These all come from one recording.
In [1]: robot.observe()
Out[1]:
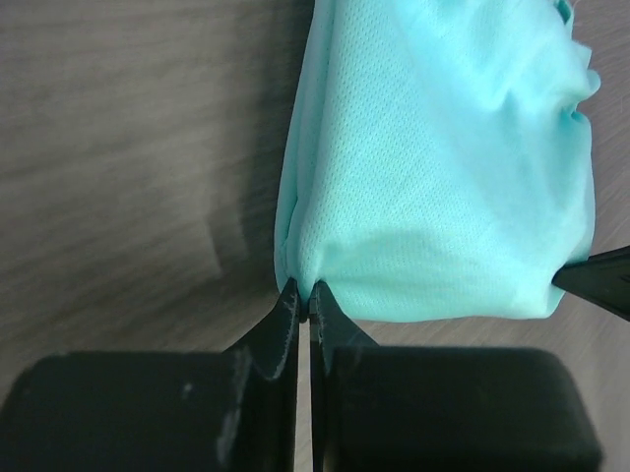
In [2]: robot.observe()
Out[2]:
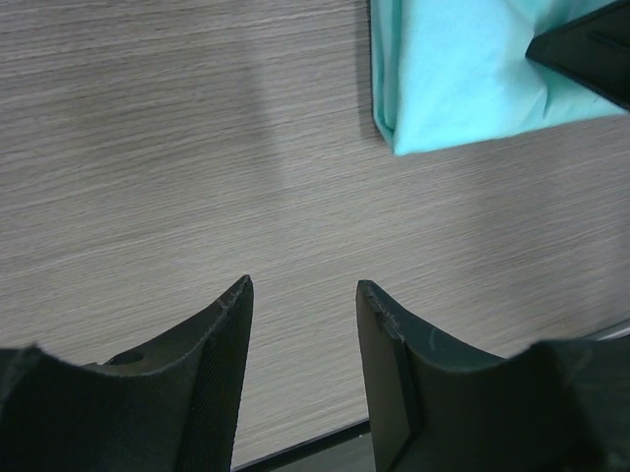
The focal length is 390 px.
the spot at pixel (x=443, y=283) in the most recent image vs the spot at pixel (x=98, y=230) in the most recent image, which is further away the spot at pixel (x=443, y=283) in the most recent image
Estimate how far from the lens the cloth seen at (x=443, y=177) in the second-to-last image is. 14.8 centimetres
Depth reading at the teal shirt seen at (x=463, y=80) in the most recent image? 23.8 centimetres
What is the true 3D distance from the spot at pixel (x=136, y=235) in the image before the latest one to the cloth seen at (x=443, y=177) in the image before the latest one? 11.1 centimetres
